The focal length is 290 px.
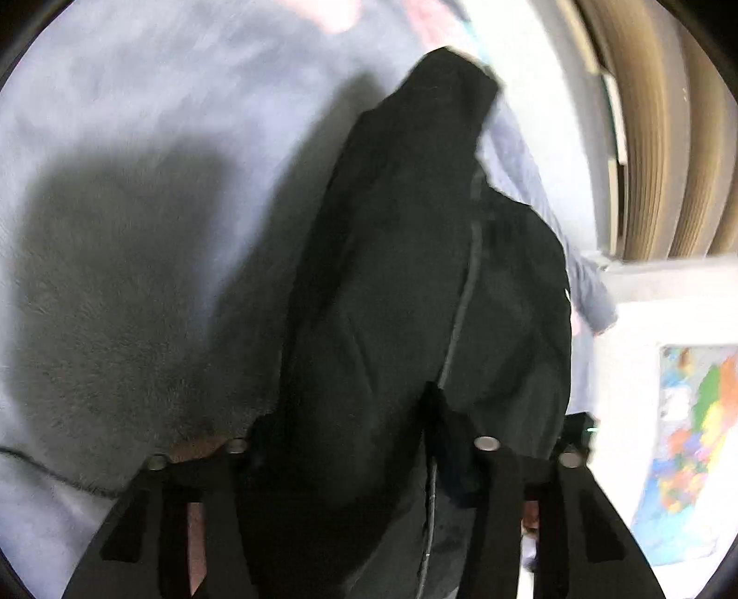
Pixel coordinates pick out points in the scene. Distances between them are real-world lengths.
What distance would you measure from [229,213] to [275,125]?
0.166 feet

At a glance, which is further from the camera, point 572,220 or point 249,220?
point 572,220

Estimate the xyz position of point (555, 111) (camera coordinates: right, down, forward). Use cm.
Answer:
(42.5, -43.8, 44.4)

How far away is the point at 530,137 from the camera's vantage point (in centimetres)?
54.0

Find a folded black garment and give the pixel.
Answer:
(416, 285)

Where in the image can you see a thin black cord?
(43,469)

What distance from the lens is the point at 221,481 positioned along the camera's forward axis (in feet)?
0.173

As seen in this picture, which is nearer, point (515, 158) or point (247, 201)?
point (247, 201)

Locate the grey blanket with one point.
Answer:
(138,182)

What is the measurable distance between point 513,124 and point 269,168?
0.506 metres

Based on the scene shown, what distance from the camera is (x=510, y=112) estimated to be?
0.416 meters

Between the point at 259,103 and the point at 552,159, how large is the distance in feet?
2.504

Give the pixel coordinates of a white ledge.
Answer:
[672,276]

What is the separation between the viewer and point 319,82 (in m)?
0.126

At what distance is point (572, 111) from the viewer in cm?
41.9

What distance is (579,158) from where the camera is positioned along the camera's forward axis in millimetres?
529

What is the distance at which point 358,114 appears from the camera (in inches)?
6.02

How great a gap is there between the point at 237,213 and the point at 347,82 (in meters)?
0.116

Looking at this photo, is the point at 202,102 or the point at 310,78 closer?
the point at 202,102

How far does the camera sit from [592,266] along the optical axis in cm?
80.5

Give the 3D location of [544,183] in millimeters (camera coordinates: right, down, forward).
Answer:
(497, -337, 653)

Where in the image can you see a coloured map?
[695, 438]
